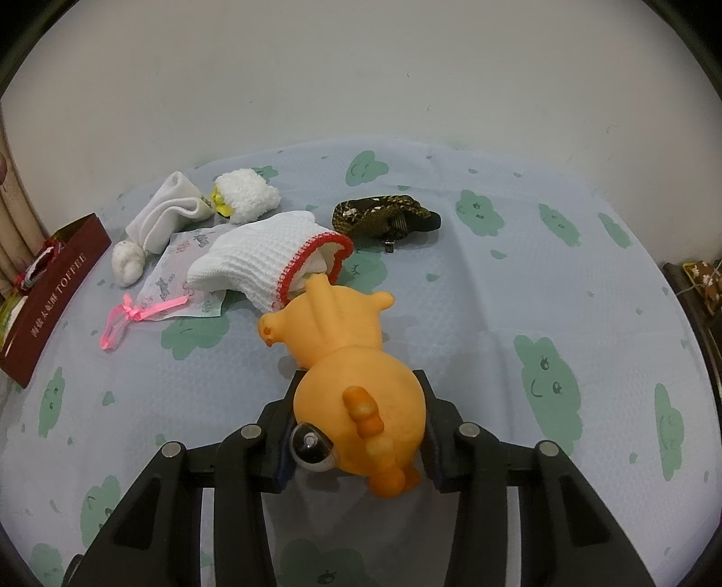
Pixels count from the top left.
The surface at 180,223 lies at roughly 8 inches from the camera.
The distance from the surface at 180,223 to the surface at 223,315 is 5 inches.
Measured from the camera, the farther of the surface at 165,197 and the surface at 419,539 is the surface at 165,197.
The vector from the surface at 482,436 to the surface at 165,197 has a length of 10 inches.
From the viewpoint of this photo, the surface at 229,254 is 5 inches away.
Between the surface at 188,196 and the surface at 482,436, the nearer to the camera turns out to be the surface at 482,436.
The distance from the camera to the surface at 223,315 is 6 inches.
